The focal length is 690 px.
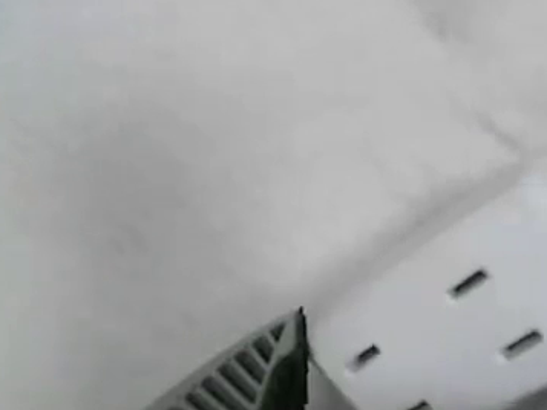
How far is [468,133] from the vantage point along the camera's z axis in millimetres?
106

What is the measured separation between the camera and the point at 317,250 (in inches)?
4.88

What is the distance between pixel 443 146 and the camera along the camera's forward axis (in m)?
0.109

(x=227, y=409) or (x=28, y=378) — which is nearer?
(x=227, y=409)

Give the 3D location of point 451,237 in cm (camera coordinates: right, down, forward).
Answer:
(2.6, 0.5, 9.9)

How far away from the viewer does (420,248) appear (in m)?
0.101

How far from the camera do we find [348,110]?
114mm

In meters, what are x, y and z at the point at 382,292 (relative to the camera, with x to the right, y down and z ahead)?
(0.017, 0.014, 0.105)

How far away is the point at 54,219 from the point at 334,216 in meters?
0.061

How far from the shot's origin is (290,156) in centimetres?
12.0

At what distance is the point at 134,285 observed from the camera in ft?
0.471

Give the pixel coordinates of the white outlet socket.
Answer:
[478, 337]

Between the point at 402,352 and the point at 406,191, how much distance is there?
2.6 centimetres

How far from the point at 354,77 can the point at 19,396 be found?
0.112 meters

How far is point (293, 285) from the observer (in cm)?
12.8

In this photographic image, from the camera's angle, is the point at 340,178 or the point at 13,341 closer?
the point at 340,178

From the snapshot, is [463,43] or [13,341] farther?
[13,341]

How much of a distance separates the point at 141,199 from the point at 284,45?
0.043m
